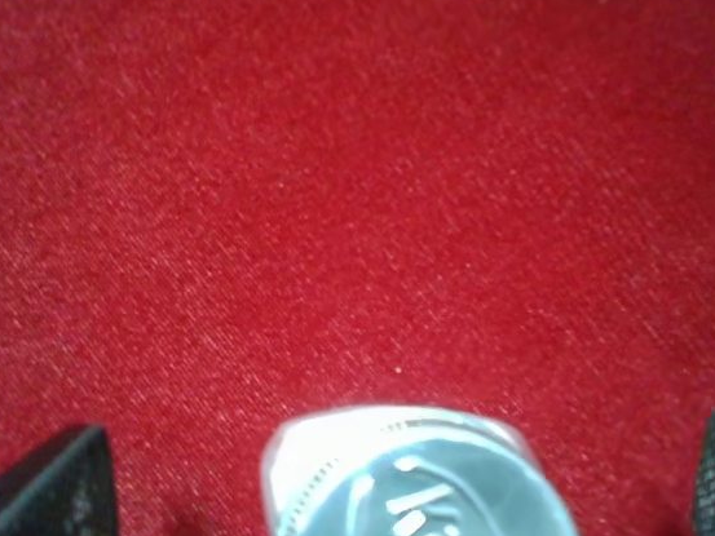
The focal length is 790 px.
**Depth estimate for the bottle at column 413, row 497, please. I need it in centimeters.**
I'd say 8.2 centimeters.

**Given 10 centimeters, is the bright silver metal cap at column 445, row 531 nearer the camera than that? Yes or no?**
Yes.

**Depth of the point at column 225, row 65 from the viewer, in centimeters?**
17.9 centimeters, roughly.

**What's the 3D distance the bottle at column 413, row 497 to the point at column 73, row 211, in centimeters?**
Around 11.6 centimeters.

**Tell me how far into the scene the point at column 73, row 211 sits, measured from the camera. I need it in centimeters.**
17.1 centimeters from the camera.

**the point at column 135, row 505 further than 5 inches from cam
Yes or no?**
Yes.

